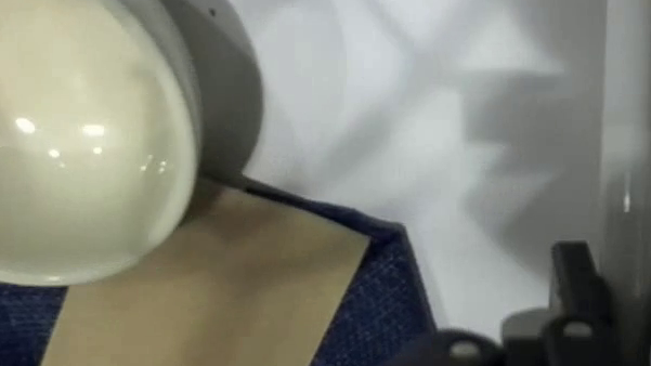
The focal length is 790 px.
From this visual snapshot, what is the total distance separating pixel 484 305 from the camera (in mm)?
359

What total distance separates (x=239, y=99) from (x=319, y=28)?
0.147 ft

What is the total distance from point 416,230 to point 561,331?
0.220 meters

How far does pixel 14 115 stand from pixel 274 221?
0.100 m

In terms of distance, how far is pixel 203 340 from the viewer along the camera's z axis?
1.162 feet

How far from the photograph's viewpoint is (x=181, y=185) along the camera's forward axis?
271 mm

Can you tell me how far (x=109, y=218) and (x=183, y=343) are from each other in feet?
0.265

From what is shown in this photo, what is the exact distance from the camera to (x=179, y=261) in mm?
341

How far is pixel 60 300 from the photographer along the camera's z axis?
1.162ft

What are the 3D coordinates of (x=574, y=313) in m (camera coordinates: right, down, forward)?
(0.041, 0.022, 0.128)

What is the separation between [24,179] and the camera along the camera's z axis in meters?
0.304

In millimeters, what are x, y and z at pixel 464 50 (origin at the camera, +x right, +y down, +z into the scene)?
(52, -50, 295)

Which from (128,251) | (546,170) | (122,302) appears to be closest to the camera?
(128,251)

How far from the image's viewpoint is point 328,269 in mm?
344

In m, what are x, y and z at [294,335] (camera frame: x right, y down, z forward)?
(-0.013, 0.068, 0.358)

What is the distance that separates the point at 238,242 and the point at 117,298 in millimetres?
54

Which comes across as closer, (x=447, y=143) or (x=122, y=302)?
(x=447, y=143)

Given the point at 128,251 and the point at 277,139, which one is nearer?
the point at 128,251

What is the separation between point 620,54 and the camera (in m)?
0.154

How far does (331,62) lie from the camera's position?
307 mm

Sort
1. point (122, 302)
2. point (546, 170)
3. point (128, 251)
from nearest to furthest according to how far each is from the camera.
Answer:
1. point (128, 251)
2. point (546, 170)
3. point (122, 302)

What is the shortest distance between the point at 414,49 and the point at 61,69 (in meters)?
0.125
